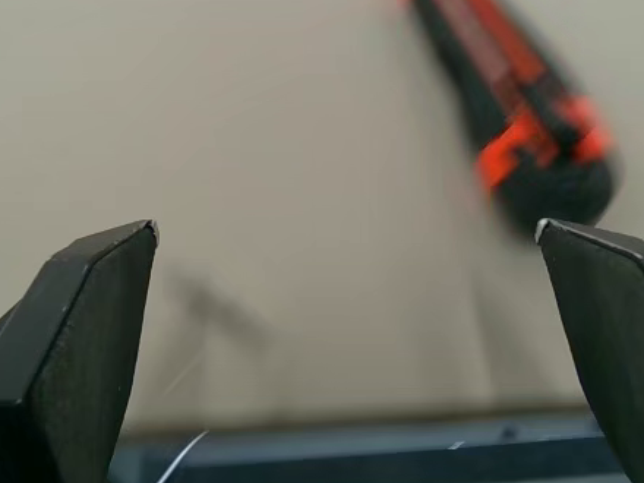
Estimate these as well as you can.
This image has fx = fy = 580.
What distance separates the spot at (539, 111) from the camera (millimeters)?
154

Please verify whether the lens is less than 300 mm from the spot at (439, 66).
yes

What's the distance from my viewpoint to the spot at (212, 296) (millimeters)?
143

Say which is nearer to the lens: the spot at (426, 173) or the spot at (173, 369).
spot at (173, 369)

